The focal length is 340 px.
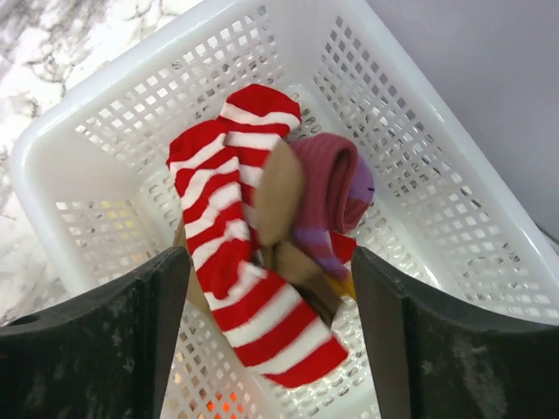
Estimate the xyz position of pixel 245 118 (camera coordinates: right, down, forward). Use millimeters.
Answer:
(-30, -79, 287)

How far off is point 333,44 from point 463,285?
0.722ft

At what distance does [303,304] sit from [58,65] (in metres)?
0.345

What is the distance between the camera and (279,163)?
0.256 metres

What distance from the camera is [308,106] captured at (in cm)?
32.1

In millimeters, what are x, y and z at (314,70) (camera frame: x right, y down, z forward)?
(28, -122, 294)

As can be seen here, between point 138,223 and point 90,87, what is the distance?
0.390 ft

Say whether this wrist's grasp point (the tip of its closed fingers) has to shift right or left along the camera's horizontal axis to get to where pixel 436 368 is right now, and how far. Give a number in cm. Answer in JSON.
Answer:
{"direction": "right", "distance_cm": 3.7}

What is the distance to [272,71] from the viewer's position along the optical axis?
0.297m

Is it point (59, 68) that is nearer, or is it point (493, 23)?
point (493, 23)

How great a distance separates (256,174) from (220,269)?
0.252 feet

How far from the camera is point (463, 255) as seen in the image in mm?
263

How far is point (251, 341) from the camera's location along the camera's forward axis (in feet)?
0.796

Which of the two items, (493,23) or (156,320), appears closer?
(156,320)

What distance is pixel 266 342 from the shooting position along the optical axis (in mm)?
241

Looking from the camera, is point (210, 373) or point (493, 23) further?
point (210, 373)

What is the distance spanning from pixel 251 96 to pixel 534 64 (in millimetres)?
198

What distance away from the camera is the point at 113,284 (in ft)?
0.333

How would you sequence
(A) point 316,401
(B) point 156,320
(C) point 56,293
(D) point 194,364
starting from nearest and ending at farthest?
1. (B) point 156,320
2. (D) point 194,364
3. (A) point 316,401
4. (C) point 56,293

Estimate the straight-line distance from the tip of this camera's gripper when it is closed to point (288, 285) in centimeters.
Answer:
9.6

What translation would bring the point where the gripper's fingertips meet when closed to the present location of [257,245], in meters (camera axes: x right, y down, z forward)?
(-0.013, 0.006, 0.105)

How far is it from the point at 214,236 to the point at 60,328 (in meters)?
0.193

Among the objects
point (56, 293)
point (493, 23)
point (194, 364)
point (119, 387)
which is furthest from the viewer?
point (56, 293)

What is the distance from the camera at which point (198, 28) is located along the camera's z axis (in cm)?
23.0

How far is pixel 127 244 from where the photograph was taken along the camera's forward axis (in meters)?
0.274

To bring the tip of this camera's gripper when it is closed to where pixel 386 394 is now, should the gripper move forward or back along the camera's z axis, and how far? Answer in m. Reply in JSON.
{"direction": "back", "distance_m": 0.047}

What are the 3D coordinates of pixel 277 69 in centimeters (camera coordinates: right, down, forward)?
(-0.4, -12.4, 29.7)
